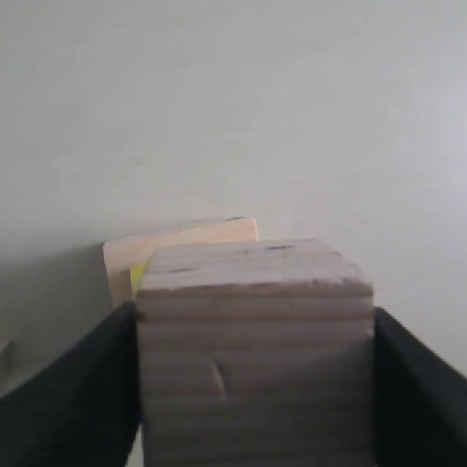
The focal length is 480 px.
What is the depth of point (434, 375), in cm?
8.5
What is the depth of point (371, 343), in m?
0.10
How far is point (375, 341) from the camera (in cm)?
10.3
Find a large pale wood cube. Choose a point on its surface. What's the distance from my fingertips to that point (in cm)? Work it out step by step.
Where the fingertips would meet: pixel (259, 339), depth: about 12.0 cm
Large pale wood cube: pixel (256, 333), depth: about 9.9 cm
Forward = object depth - fingertip depth = 9.9 - 12.0 = -2.1 cm
Right of the fingertips: about -0.1 cm
Down from the fingertips: about -0.7 cm
Straight-line distance = sqrt(forward^2 + right^2 + down^2) = sqrt((-2.1)^2 + (-0.1)^2 + (-0.7)^2) = 2.2 cm
